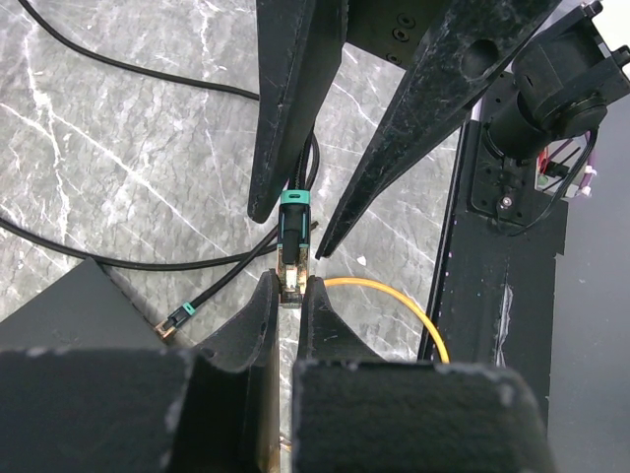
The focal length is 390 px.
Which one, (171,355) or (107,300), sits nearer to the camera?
(171,355)

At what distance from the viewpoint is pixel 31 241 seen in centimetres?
33.8

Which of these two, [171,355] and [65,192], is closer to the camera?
[171,355]

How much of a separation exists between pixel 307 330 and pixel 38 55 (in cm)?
47.5

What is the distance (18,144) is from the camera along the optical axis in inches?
14.46

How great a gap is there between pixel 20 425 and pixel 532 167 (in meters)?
0.489

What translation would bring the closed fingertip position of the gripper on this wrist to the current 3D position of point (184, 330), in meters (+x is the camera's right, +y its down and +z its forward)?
(-0.106, 0.062, 0.183)

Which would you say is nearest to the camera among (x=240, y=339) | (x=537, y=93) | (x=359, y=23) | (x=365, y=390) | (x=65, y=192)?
(x=365, y=390)

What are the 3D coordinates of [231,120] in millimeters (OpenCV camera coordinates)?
(-87, -125, 408)

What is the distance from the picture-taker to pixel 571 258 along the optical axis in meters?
0.405

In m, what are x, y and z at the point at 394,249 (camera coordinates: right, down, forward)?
(0.080, 0.011, 0.384)

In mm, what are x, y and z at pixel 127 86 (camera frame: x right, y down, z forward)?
(-197, -161, 404)

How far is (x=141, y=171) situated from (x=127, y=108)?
0.076 m

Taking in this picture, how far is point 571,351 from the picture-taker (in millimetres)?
372

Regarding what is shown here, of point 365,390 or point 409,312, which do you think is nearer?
point 365,390

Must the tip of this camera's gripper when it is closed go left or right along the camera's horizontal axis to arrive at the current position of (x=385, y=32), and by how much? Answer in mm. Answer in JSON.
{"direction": "right", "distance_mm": 31}

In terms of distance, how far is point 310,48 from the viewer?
0.103 m

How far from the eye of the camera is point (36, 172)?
36.1 centimetres

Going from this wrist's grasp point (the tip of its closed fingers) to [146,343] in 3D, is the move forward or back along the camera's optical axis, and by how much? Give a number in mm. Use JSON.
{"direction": "forward", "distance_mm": 153}

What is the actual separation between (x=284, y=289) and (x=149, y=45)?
41.3 centimetres

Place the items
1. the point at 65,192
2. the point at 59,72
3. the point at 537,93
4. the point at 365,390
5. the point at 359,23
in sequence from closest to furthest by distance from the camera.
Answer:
1. the point at 365,390
2. the point at 359,23
3. the point at 537,93
4. the point at 65,192
5. the point at 59,72

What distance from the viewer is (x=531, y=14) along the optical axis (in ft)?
0.252

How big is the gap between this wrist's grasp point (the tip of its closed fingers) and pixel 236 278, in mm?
216

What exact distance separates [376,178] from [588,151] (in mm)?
374

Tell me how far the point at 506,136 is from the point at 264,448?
424mm

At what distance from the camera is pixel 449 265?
0.384 meters

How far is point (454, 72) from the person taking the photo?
9.0cm
